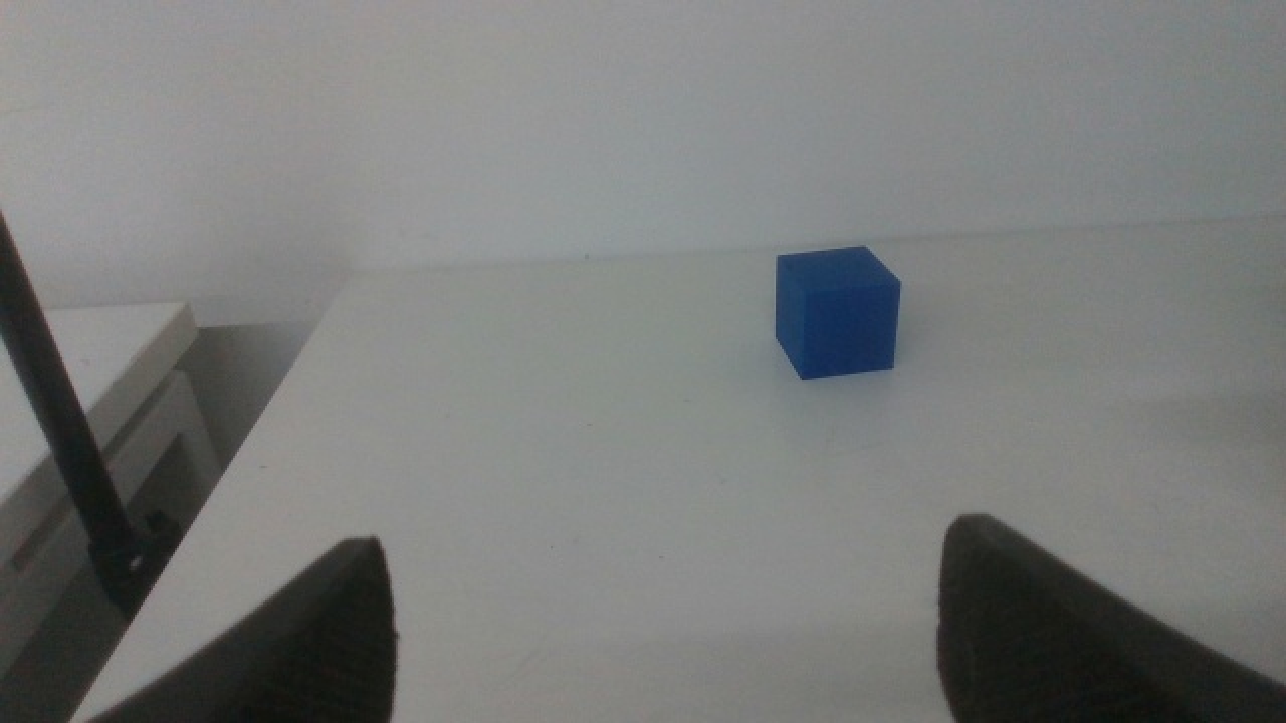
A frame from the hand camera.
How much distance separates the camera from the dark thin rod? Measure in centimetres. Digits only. 42.3
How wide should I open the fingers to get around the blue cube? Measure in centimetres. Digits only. 6.3
